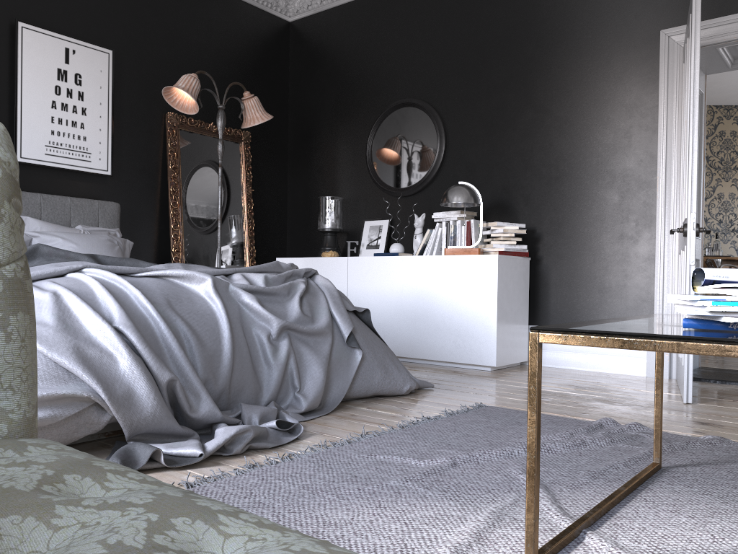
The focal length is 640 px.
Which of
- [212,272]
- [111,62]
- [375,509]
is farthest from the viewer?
[111,62]

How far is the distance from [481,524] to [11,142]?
1.42 m

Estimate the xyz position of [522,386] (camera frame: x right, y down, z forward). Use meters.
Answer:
(1.00, 0.63, 4.17)

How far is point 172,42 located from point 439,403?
14.3 ft

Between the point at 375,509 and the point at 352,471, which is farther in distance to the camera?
the point at 352,471

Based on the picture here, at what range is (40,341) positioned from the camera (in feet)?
7.58

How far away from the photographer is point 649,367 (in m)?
4.67

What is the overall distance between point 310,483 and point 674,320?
1.22 meters

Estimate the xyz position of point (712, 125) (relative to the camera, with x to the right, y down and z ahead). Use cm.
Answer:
(611, -293, 1137)

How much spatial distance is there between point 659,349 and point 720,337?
11cm

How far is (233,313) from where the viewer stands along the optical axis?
307 centimetres

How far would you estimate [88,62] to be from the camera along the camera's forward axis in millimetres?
5241

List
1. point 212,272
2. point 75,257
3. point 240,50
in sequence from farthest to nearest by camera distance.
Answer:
point 240,50 > point 212,272 > point 75,257

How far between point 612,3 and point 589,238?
1.79 metres

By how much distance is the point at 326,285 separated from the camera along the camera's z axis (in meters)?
3.67

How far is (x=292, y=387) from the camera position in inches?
124

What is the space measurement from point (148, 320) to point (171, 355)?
0.60 ft

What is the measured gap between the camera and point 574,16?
507 cm

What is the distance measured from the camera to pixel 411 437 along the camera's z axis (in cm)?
271

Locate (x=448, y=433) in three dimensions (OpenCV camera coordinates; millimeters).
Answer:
(349, 628, 2800)

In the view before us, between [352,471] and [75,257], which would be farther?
[75,257]

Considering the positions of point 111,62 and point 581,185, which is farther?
point 111,62

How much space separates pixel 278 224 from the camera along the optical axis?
700 cm
